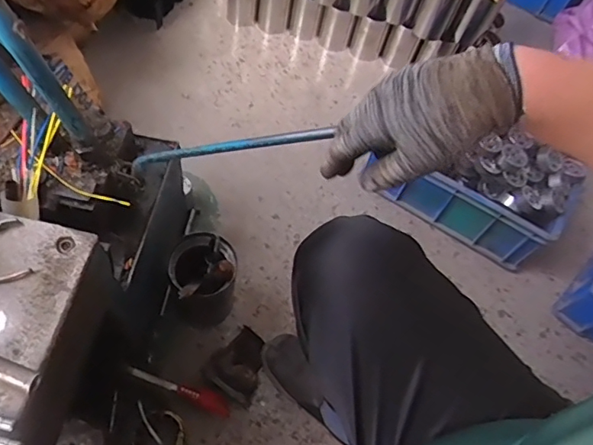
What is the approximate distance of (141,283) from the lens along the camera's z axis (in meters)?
0.885

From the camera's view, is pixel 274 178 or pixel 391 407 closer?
pixel 391 407

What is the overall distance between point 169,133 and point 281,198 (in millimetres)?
329

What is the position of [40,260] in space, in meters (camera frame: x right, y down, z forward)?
(-0.271, 0.041, 0.492)

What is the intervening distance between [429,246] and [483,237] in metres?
0.108

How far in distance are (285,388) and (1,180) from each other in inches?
22.87

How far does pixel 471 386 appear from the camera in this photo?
0.483 meters

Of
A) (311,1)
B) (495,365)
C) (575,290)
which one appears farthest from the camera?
(311,1)

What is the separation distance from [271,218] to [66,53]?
22.49 inches

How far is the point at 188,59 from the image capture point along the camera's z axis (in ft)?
4.211

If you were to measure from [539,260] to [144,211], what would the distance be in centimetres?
83.7

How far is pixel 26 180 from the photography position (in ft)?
1.977

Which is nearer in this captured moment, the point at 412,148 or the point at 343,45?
the point at 412,148

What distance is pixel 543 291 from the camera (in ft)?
3.497

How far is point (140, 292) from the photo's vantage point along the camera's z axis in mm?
884

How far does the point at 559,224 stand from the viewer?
98.0 cm

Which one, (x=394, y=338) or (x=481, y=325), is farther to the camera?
(x=481, y=325)

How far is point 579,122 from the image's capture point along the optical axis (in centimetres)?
37.7

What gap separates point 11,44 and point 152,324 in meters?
0.564

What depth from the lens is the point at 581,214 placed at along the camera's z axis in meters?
1.187

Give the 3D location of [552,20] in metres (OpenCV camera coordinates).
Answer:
(0.717, -0.572, 1.434)

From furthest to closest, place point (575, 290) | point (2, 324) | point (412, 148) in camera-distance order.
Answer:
point (575, 290)
point (2, 324)
point (412, 148)

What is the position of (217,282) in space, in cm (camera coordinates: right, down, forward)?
(-13.5, 10.0, 81.5)
